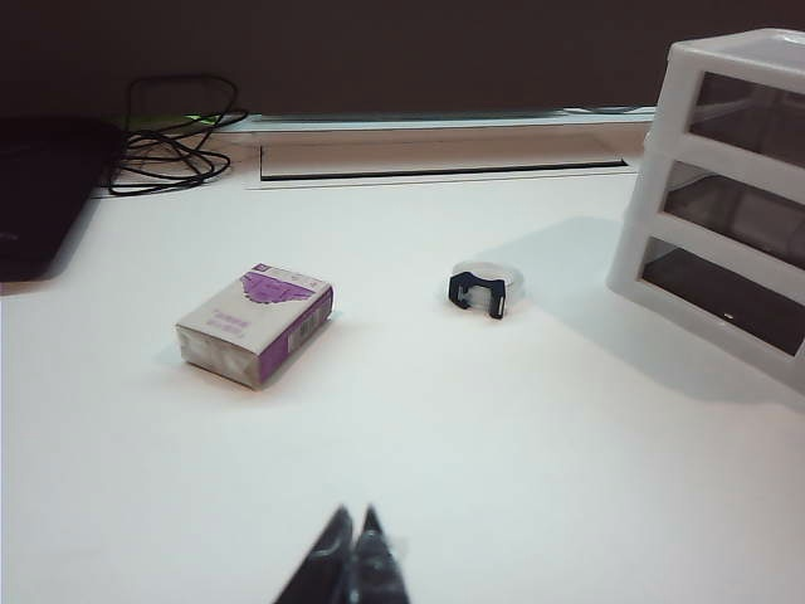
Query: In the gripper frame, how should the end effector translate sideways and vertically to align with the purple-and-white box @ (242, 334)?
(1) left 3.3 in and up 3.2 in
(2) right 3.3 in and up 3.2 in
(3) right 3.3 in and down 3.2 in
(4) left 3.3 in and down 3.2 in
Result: (4) left 3.3 in and down 3.2 in
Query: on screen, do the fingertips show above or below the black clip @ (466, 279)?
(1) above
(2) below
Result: (2) below
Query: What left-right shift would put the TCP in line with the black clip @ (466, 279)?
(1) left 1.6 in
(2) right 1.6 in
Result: (2) right 1.6 in
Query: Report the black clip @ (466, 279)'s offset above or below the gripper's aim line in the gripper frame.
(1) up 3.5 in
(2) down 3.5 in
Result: (2) down 3.5 in
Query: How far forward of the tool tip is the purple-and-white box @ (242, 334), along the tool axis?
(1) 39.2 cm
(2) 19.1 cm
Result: (2) 19.1 cm
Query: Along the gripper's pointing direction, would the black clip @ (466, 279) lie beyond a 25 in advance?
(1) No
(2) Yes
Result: (1) No
